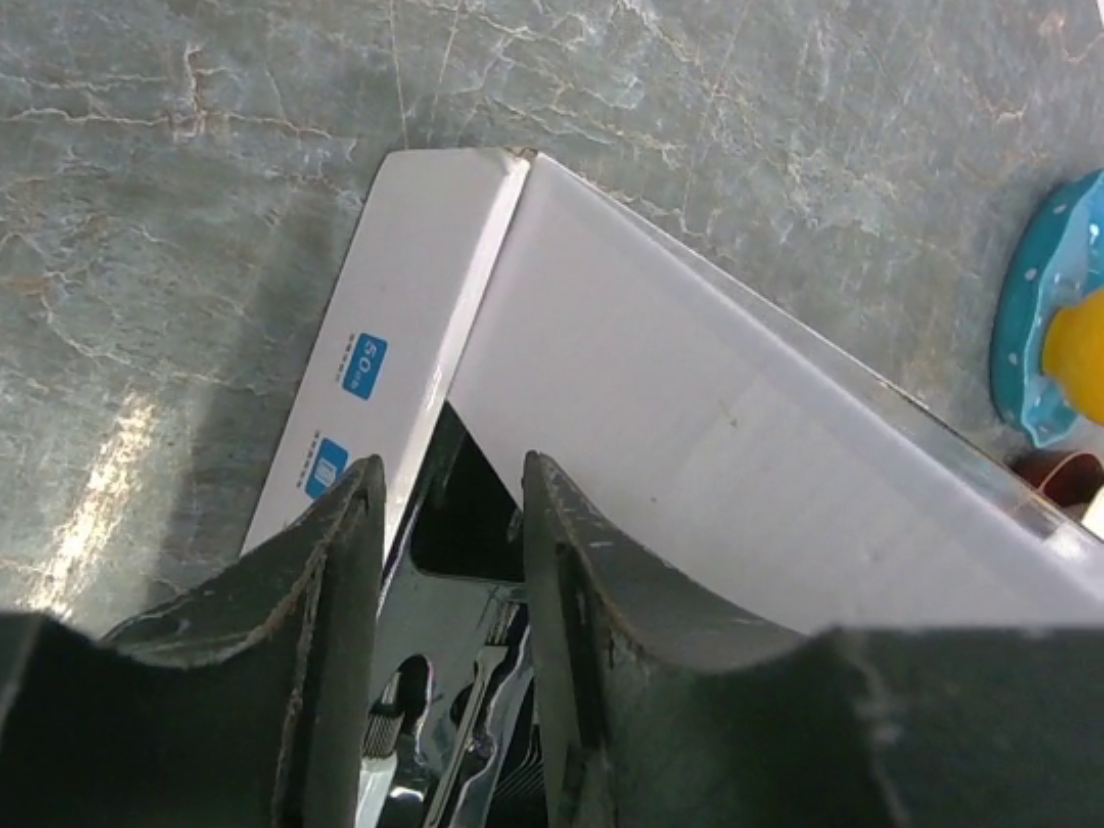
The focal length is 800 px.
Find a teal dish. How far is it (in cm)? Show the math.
Pixel: (1055, 268)
Opposite edges: (1025, 434), (1071, 182)
Size in pixels = √((1071 - 1025)² + (434 - 182)²) = 256 px
Physical size ≈ 16.8 cm
Depth = focal length · physical size / size in pixels = 800 · 16.8 / 256 = 52.5 cm
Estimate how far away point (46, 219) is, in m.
0.18
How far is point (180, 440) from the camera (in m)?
0.21
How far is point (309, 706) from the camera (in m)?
0.08
